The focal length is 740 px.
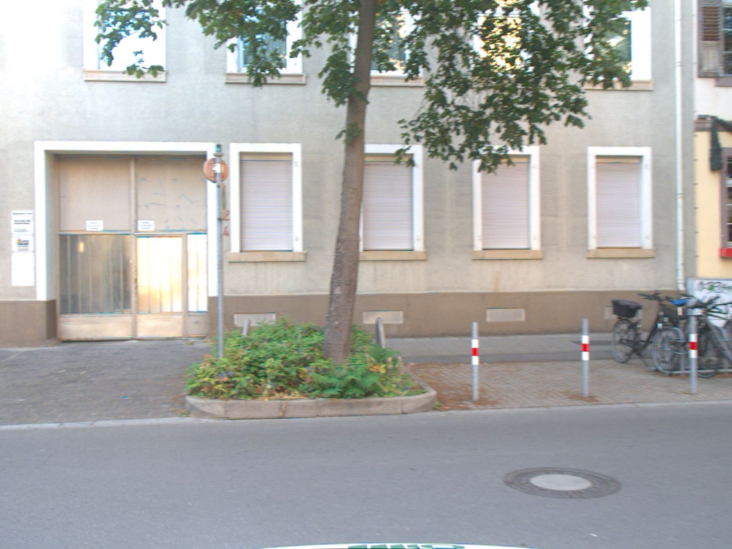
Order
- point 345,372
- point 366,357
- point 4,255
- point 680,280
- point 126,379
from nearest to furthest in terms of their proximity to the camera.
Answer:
point 345,372 < point 366,357 < point 126,379 < point 4,255 < point 680,280

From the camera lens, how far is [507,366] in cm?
1215

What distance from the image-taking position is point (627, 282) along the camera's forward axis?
52.2ft

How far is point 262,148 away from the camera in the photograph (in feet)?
49.1

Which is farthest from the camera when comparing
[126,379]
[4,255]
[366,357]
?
[4,255]

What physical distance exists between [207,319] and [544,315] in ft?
23.3

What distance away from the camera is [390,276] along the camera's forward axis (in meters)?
15.3

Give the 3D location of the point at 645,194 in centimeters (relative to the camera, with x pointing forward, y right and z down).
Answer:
(1595, 605, -165)

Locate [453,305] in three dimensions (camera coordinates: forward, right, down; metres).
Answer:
(15.38, 1.82, 0.62)

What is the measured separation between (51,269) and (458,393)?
361 inches

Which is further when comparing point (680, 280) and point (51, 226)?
point (680, 280)

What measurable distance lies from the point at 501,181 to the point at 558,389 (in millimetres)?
6797

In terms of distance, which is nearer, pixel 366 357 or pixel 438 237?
pixel 366 357

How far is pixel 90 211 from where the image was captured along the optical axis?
598 inches

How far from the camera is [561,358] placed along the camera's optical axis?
12.9 meters

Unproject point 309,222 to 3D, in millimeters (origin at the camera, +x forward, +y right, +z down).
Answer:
(15088, -1156, -1016)

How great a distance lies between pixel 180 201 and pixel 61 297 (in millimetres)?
3016

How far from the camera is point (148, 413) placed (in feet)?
28.4

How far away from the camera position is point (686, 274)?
52.5 ft

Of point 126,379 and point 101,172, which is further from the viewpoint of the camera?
point 101,172

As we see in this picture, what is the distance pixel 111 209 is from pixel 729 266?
43.7ft

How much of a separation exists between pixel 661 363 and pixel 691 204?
19.4 feet

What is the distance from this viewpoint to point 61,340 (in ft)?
49.3
